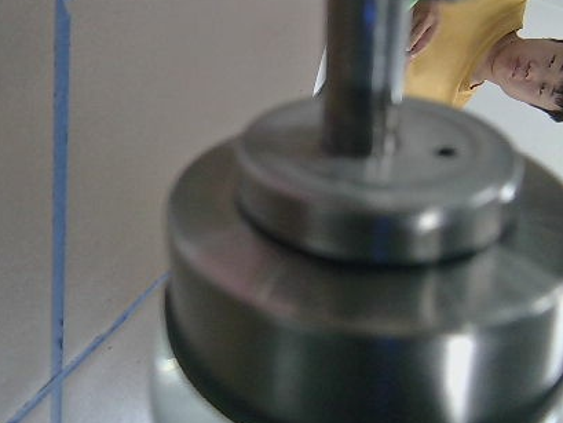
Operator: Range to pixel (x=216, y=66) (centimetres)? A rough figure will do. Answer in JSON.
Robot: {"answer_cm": 45}
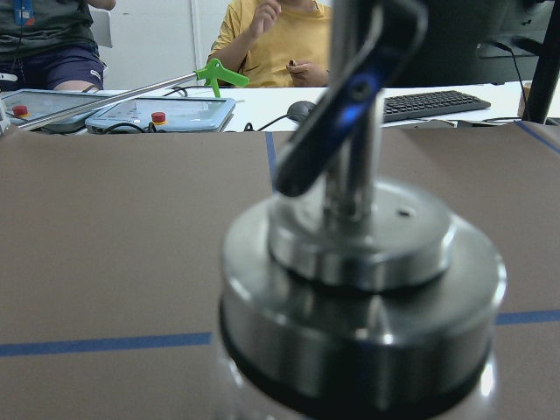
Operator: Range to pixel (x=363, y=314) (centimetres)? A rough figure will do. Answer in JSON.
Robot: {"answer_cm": 15}
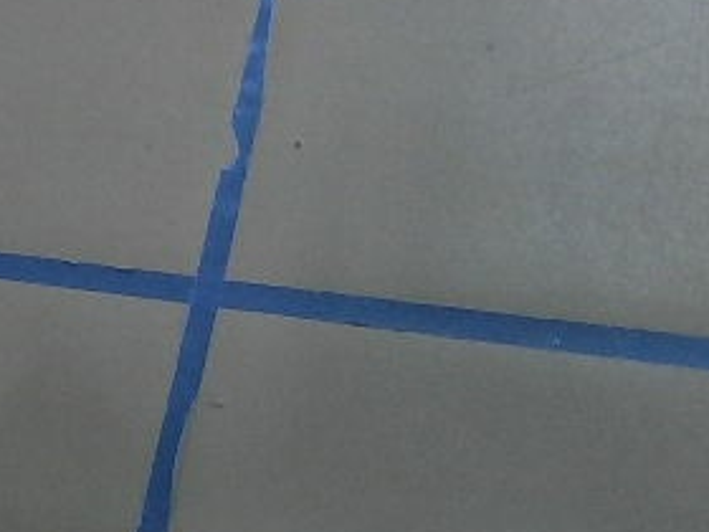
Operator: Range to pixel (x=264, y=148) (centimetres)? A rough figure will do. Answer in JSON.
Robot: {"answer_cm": 41}
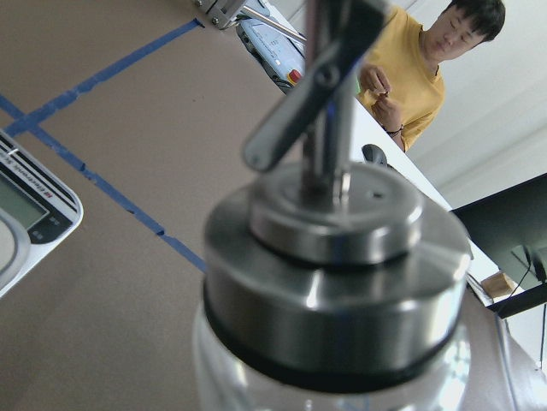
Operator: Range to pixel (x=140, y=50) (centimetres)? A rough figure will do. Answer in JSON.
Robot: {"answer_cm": 43}
